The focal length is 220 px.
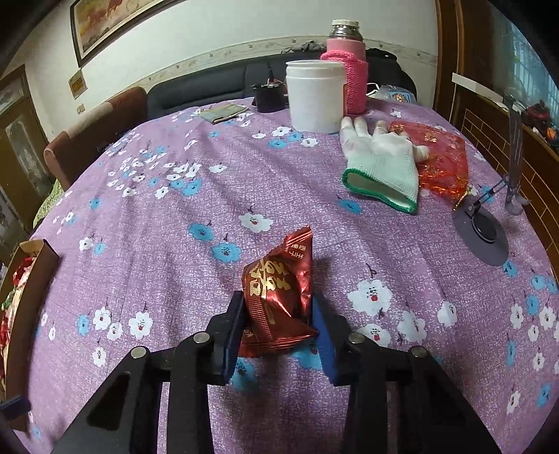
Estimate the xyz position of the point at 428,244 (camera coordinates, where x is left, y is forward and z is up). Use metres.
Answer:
(-0.121, 0.140, -0.003)

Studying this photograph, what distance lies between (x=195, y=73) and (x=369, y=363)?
1.67 meters

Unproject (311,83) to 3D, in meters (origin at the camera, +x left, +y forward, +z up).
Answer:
(-0.044, 0.215, 0.197)

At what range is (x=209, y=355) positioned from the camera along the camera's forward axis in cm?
7.1

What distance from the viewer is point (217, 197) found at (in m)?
0.20

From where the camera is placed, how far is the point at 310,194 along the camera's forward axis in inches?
7.06

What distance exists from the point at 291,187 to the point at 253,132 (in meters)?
0.17

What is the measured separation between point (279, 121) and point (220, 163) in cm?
14.5

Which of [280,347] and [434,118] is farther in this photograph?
[434,118]

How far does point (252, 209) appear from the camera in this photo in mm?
184

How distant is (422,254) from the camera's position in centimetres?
13.4

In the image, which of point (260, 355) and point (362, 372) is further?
point (260, 355)

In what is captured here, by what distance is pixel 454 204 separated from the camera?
16.2 centimetres

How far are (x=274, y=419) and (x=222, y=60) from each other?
173.9 cm

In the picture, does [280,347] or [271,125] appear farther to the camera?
[271,125]

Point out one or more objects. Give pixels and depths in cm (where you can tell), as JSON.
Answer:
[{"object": "red foil snack packet", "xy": [280, 289], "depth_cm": 10.6}, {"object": "white glove", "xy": [380, 164], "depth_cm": 17.3}, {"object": "white jar", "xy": [315, 96], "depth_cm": 22.7}, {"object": "grey round stand", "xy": [481, 237]}, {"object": "pink-sleeved bottle", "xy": [348, 80]}, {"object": "red mesh bag", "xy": [440, 161]}]

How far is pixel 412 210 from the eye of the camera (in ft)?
0.52

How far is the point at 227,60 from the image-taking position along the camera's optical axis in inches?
42.63
